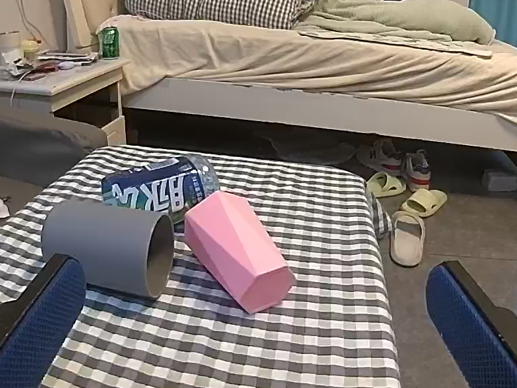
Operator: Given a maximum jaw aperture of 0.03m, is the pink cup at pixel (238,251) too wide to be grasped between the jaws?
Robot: yes
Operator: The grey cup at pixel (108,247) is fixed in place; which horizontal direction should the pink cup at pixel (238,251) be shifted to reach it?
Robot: left
